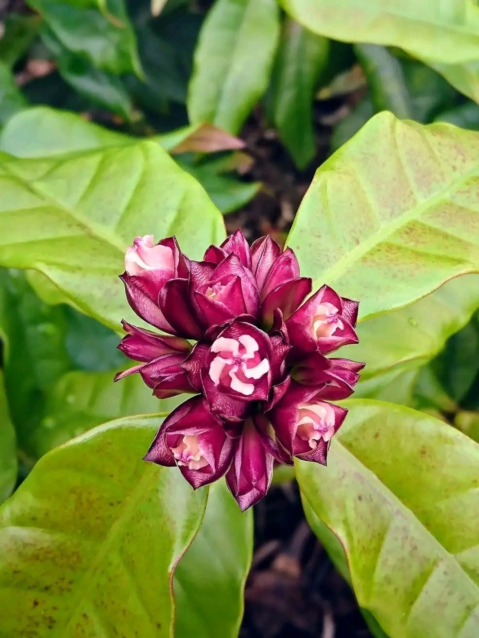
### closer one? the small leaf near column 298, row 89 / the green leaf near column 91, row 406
the green leaf

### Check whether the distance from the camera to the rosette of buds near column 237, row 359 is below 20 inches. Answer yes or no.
yes

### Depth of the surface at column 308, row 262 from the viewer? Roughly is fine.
13 inches

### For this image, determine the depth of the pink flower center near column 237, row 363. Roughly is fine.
11 inches

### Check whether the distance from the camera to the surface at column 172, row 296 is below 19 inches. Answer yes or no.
yes

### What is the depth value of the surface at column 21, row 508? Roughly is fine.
13 inches

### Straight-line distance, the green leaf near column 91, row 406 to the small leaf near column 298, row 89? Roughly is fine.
10 inches

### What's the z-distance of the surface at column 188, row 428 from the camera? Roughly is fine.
11 inches

